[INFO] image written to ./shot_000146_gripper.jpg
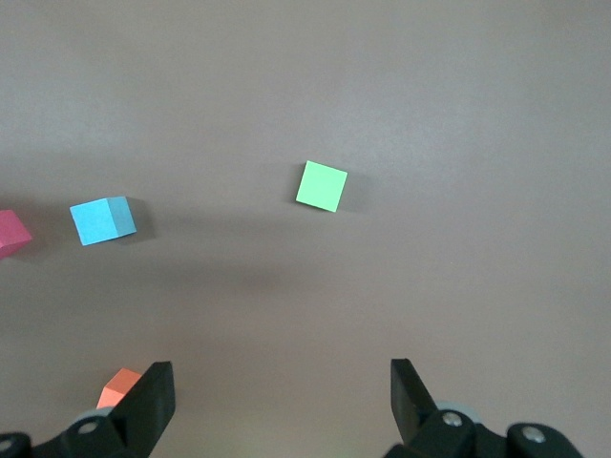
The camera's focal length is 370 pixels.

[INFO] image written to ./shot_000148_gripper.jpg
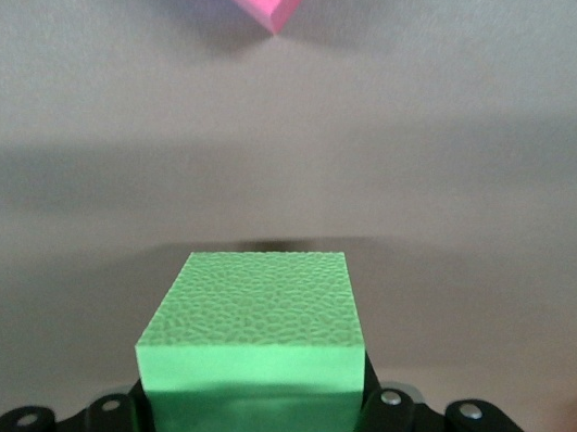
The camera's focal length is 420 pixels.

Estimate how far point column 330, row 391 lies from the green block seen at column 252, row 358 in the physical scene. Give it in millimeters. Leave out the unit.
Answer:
23
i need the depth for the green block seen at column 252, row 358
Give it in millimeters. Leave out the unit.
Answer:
109
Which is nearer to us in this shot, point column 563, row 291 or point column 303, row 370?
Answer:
point column 303, row 370
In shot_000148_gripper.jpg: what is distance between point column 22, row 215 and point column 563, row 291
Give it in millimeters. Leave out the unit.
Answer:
266
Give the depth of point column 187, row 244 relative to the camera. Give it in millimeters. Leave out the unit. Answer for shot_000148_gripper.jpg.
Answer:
200
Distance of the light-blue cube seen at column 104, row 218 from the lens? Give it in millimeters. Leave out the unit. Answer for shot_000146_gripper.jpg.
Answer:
549
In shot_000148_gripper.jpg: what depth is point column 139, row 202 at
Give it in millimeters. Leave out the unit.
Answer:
193
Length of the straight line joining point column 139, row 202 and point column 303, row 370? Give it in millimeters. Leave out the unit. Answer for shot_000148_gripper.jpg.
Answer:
120
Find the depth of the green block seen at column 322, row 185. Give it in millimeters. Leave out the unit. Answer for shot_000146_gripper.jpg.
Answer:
533
